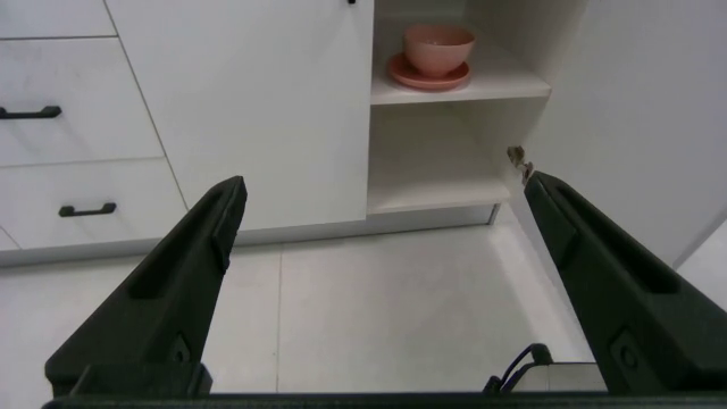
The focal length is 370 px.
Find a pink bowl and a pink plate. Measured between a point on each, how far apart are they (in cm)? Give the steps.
Pink bowl: at (437, 55), depth ≈ 69.3 cm
Pink plate: at (402, 69), depth ≈ 73.3 cm
Difference across the image ≈ 6.3 cm
Depth difference = 73.3 − 69.3 = 4.0 cm
Total distance = √(difference across the image² + depth difference²) = √(6.3² + 4.0²) = 7.5 cm
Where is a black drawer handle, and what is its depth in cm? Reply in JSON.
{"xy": [66, 211], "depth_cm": 72.7}
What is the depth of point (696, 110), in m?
0.49
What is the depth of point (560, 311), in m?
0.80
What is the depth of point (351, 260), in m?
0.88
